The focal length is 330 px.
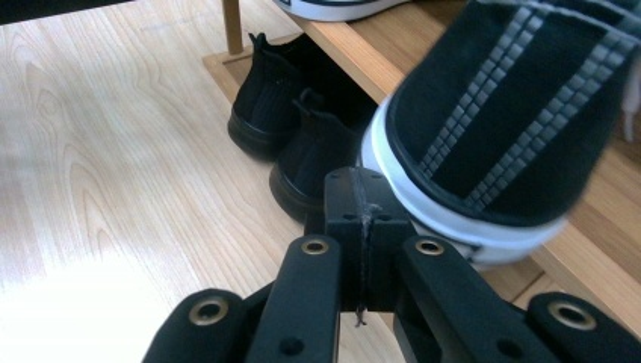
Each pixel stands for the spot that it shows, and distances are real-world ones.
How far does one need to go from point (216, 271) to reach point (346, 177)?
222 millimetres

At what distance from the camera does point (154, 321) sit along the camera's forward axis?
26.5 cm

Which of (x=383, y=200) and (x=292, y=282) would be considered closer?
(x=292, y=282)

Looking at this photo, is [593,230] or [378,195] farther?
[593,230]

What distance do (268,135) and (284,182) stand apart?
0.06 metres

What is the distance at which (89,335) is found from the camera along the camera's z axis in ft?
0.83

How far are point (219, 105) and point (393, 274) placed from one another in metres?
0.38

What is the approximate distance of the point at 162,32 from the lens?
1.550ft

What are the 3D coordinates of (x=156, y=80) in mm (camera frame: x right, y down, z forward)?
(-208, -130, 417)

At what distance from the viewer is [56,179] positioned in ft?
1.06

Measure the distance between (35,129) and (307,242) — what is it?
1.370ft

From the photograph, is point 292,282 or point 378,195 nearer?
point 292,282

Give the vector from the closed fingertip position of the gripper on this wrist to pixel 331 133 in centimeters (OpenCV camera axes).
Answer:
(0.1, -4.5, 13.5)

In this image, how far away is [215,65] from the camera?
0.43 metres

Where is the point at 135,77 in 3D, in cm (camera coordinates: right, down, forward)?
(-23.4, -13.3, 41.5)

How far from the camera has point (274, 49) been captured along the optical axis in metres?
0.31

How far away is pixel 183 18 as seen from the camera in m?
0.50

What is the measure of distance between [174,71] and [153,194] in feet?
0.62

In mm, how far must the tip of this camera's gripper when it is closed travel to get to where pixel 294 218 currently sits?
212

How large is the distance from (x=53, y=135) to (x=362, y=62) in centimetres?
35.6

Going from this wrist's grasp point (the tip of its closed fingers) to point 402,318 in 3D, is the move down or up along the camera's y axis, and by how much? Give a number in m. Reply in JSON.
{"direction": "down", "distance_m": 0.024}

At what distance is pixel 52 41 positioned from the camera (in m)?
0.43

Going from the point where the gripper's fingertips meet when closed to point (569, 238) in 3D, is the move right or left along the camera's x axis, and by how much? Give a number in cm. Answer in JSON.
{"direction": "right", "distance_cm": 9.5}

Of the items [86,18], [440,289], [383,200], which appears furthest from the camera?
[86,18]

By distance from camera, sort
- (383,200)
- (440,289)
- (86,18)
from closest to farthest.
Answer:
(440,289)
(383,200)
(86,18)

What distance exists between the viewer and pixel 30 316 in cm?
25.6

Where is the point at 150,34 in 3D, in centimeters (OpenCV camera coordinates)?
(-24.2, -21.3, 46.7)
